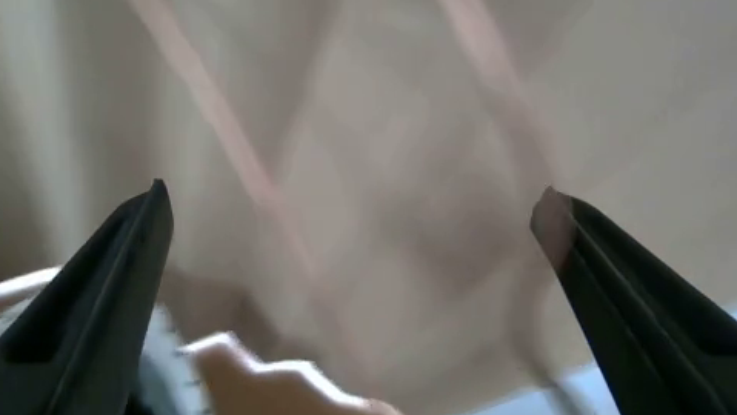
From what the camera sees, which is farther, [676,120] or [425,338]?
[425,338]

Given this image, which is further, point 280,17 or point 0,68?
point 0,68

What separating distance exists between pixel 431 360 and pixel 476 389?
12.6 cm

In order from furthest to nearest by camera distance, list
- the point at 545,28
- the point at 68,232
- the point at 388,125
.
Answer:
the point at 68,232 > the point at 388,125 > the point at 545,28

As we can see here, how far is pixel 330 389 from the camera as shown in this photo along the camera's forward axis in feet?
3.555

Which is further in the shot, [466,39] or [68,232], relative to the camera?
[68,232]

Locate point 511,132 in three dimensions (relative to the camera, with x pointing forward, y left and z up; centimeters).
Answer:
(47.9, -13.2, 6.9)

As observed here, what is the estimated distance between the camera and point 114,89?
0.507 m

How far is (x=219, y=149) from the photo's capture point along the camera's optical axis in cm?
55.2

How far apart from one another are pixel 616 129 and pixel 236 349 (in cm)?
83.7

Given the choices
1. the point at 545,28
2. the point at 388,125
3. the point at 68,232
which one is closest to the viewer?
the point at 545,28

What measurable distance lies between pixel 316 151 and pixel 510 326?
1.386 ft

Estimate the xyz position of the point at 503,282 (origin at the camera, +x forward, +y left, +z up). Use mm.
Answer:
(669, -177, -98)

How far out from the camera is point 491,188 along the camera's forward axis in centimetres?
53.9

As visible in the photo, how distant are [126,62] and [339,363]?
69.8 centimetres

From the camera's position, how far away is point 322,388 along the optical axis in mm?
1079

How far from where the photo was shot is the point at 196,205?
63.8 cm

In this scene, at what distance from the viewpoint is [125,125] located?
0.552 meters

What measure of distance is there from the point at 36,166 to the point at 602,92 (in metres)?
0.763

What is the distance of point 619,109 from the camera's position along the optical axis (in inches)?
17.48

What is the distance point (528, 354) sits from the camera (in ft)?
2.665

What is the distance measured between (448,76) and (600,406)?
0.556 m

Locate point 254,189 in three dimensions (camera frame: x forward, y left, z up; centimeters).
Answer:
(60.1, 14.0, 2.2)
